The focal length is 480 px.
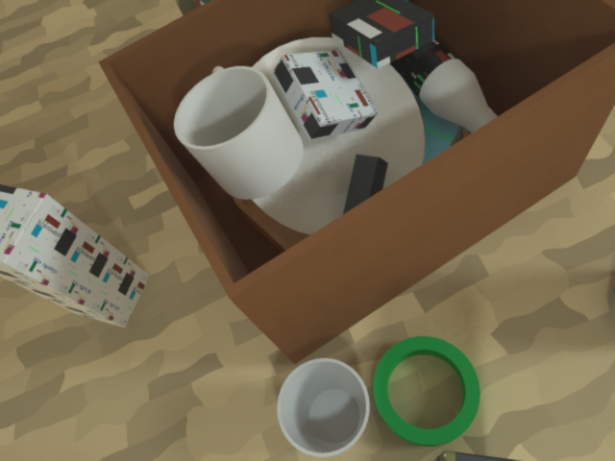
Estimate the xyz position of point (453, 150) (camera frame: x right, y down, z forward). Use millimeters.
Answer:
(110, -61, 362)

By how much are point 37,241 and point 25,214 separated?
26mm

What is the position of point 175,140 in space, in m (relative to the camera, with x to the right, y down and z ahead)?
(-0.162, -0.110, 0.600)

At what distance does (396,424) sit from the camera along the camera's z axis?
0.464 m

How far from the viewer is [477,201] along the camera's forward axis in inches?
17.99

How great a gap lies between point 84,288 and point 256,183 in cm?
22.8

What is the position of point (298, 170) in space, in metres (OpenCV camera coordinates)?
(-0.010, -0.065, 0.527)

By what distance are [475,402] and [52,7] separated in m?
0.990

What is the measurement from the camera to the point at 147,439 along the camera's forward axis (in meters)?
0.527

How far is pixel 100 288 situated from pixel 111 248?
4.5 centimetres

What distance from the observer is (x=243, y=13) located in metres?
0.519

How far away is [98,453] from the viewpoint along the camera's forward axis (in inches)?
20.85

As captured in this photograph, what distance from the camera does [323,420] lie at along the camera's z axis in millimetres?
497

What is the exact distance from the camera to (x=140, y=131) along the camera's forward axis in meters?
0.432

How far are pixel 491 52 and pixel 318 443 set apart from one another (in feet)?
1.571

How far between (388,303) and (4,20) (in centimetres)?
91.1

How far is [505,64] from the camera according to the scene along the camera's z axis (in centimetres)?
56.0

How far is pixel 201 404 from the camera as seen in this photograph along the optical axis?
0.532m
